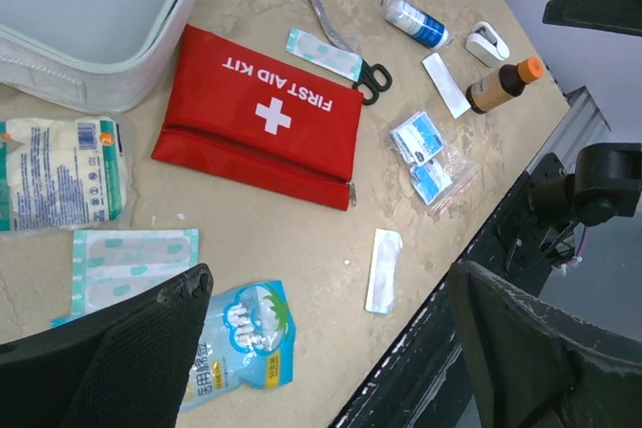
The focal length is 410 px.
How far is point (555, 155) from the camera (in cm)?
63.8
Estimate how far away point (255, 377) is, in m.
0.337
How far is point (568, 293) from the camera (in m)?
0.587
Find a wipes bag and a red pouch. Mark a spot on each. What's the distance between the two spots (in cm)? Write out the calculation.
Wipes bag: pixel (245, 352), depth ≈ 33.2 cm
Red pouch: pixel (262, 119), depth ≈ 38.2 cm
Offset across the image ≈ 19.8 cm
Depth offset = 38.2 - 33.2 = 5.0 cm
Distance = sqrt(offset across the image^2 + depth offset^2) = sqrt(19.8^2 + 5.0^2) = 20.4 cm
